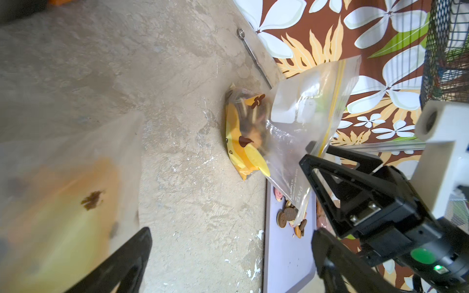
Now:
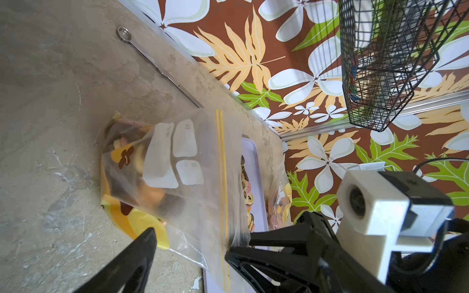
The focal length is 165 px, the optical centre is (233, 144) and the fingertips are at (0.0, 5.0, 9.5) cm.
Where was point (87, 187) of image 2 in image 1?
[214, 127]
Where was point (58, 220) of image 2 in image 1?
[201, 140]
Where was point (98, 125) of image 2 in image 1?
[223, 90]
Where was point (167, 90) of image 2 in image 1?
[258, 78]
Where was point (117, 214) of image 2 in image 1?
[236, 145]
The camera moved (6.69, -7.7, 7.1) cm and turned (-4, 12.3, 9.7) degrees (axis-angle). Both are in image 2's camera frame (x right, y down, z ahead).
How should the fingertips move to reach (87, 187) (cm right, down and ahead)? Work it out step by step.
Match in image 1: (214, 127)
Lens distortion: small
Corrected for the turn = (214, 127) rotated by (4, -12.3, -9.7) degrees = (173, 121)
Parallax in x = 173 - 87 = 86 px
Pixels from centre = 173 - 233 = -60 px
Depth = (focal length * move right - pixels from centre * move ahead) / parallax = (165 * 6.69 - (-60) * 7.1) / 86 = (1103.85 - (-426)) / 86 = 1529.85 / 86 = 17.8 cm
Right of the camera: about -15.8 cm
Down from the camera: about 4.3 cm
Offset = (right, down, depth) - fingertips = (-15.8, 4.3, 17.8) - (0.0, 5.0, 9.5) = (-15.8, -0.7, 8.3) cm
Between the fingers? no
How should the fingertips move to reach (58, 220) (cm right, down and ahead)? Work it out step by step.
Match in image 1: (201, 140)
Lens distortion: small
Corrected for the turn = (201, 140) rotated by (4, -12.3, -9.7) degrees = (161, 137)
Parallax in x = 161 - 58 = 103 px
Pixels from centre = 161 - 233 = -72 px
Depth = (focal length * move right - pixels from centre * move ahead) / parallax = (165 * 6.69 - (-72) * 7.1) / 103 = (1103.85 - (-511.2)) / 103 = 1615.05 / 103 = 15.7 cm
Right of the camera: about -16.8 cm
Down from the camera: about 6.8 cm
Offset = (right, down, depth) - fingertips = (-16.8, 6.8, 15.7) - (0.0, 5.0, 9.5) = (-16.8, 1.8, 6.2) cm
Between the fingers? no
